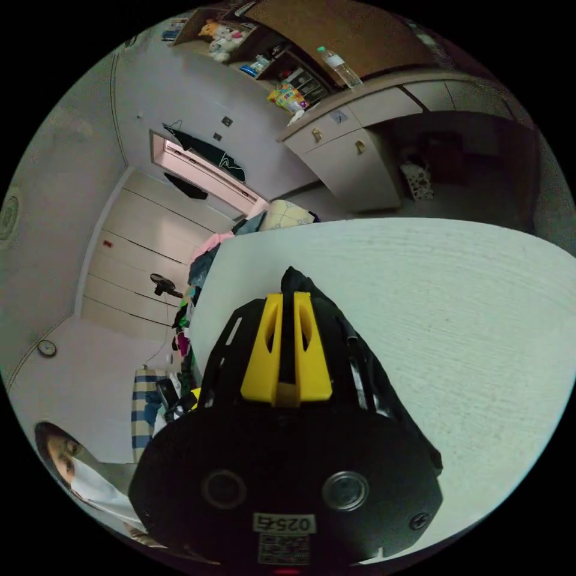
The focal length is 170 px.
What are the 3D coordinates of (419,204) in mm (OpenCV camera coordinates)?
(857, -588, 826)

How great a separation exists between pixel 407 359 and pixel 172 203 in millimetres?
3551

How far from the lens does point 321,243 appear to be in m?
0.235

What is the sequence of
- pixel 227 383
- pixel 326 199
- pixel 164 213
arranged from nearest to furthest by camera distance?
pixel 227 383 → pixel 326 199 → pixel 164 213

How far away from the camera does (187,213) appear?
2571mm

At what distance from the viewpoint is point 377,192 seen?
85.1 cm

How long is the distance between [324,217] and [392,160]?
771 millimetres

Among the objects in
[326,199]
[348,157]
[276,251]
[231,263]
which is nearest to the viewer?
[276,251]

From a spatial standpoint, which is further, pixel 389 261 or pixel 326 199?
pixel 326 199

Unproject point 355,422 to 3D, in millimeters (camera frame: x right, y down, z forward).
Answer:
(22, 43, 44)

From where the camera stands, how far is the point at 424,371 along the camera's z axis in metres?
0.102

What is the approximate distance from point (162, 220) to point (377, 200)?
3.258 m

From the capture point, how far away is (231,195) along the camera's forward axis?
248.8 cm

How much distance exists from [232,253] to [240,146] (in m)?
1.655

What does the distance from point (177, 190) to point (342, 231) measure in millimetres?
3439

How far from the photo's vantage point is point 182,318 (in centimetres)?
134.0

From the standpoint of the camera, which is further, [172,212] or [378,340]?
[172,212]

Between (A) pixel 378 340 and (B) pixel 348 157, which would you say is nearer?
(A) pixel 378 340

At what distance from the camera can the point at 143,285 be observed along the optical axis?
2.403 metres

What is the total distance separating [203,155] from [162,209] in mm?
1515

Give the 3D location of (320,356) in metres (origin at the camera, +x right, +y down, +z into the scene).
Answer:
(0.014, 0.029, 0.073)

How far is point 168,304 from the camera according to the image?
2.794 meters

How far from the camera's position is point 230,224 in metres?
3.144
